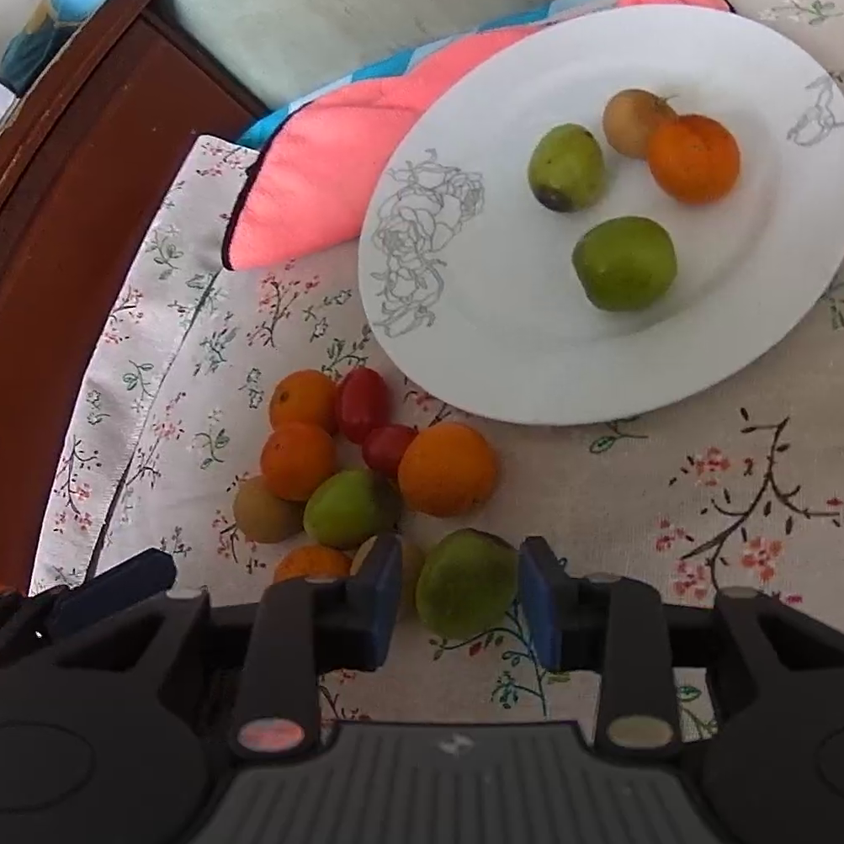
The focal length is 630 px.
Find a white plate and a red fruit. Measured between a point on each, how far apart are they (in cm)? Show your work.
White plate: at (469, 287), depth: about 24.0 cm
Red fruit: at (362, 394), depth: about 23.9 cm
Difference across the image: about 5.8 cm
Depth difference = 24.0 - 23.9 = 0.1 cm
Straight-line distance = sqrt(difference across the image^2 + depth difference^2) = sqrt(5.8^2 + 0.1^2) = 5.8 cm
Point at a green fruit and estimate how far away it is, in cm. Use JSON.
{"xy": [623, 261], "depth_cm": 17.9}
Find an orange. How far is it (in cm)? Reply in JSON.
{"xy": [694, 154], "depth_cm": 18.1}
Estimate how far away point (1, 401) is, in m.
0.333
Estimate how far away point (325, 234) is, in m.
0.313
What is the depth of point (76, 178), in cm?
36.4
